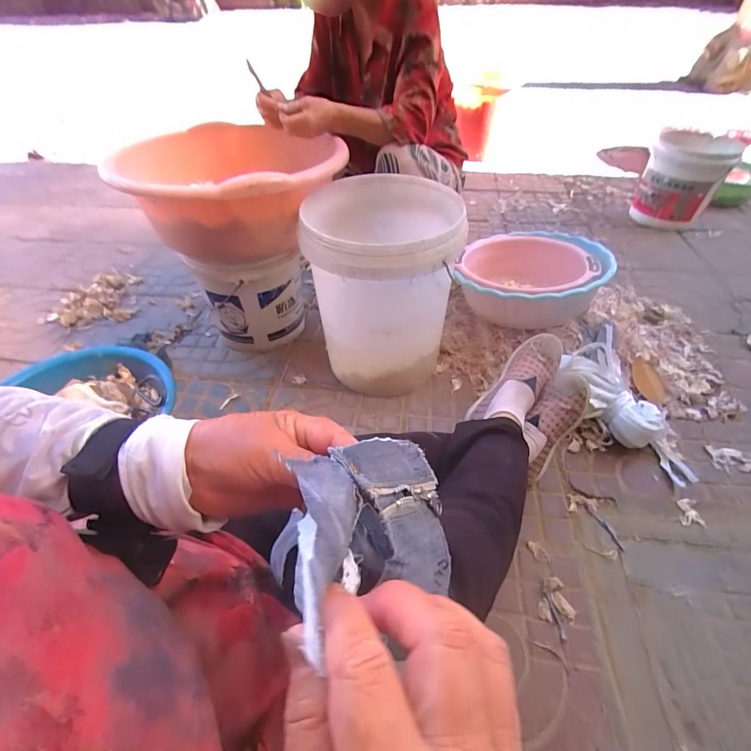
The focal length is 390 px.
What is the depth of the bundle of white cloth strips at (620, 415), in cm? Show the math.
Endpoints: (603, 325), (695, 482)
Actual size ≈ 36.3 cm
Size in pixels = √((695 − 603)² + (482 − 325)²) = 182 px
Depth = focal length × actual size / size in pixels = 390 × 36.3 / 182 = 77.8 cm
